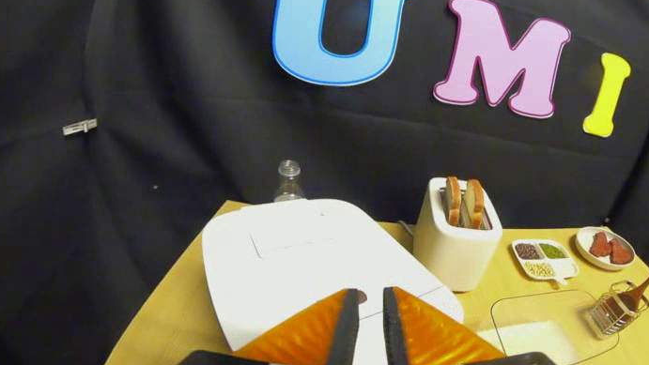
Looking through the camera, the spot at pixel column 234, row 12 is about 0.568m away.
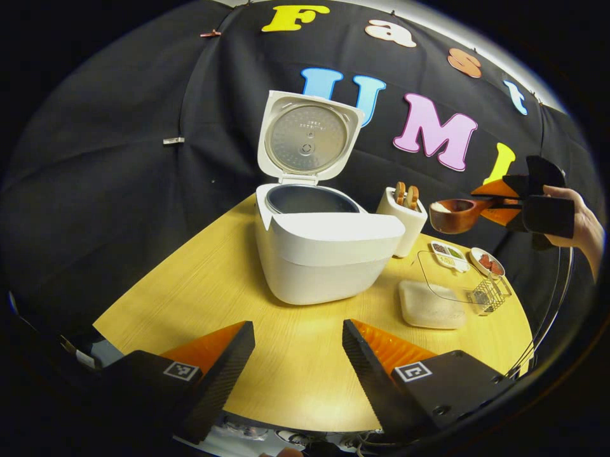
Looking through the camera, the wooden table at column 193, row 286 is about 0.344m away.
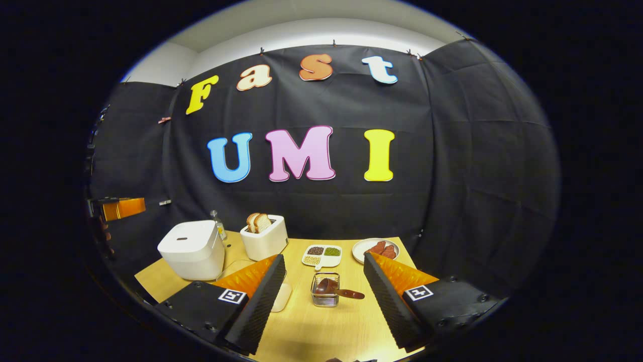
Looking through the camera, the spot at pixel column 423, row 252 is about 0.788m away.
